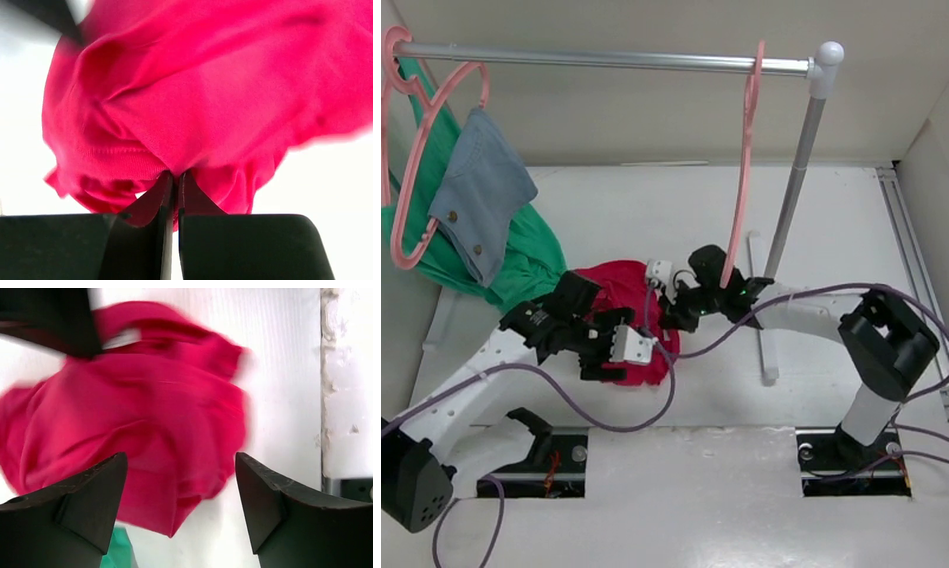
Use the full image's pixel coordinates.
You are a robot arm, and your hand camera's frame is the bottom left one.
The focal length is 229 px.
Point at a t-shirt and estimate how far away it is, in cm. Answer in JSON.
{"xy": [134, 404], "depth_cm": 18.0}
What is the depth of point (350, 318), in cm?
19.2
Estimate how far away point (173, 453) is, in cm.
18.9
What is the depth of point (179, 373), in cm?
17.7
